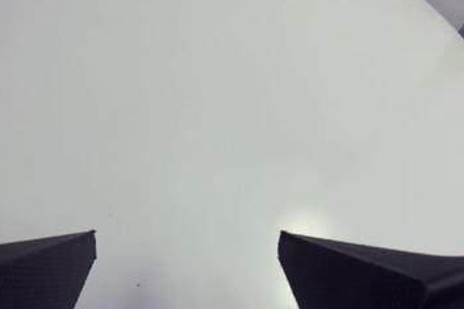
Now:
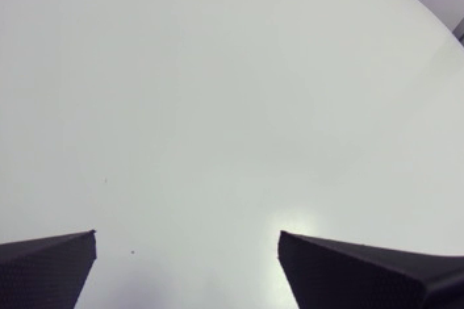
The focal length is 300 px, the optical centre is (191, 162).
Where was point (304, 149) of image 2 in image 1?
[305, 173]
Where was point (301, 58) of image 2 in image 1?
[303, 74]
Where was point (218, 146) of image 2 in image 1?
[219, 174]
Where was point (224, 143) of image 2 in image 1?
[224, 171]
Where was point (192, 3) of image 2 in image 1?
[190, 19]
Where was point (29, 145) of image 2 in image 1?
[32, 177]
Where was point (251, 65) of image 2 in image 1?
[252, 84]
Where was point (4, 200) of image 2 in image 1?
[11, 232]
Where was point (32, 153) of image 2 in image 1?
[35, 185]
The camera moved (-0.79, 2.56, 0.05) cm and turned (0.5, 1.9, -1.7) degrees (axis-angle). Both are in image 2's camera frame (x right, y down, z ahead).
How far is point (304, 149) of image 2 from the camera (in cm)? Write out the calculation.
In image 1: (305, 173)
Lens distortion: too large to triangulate
Depth ≈ 24.9 cm
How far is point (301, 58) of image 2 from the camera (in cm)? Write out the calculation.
In image 1: (303, 74)
Lens distortion: too large to triangulate
Depth ≈ 29.7 cm
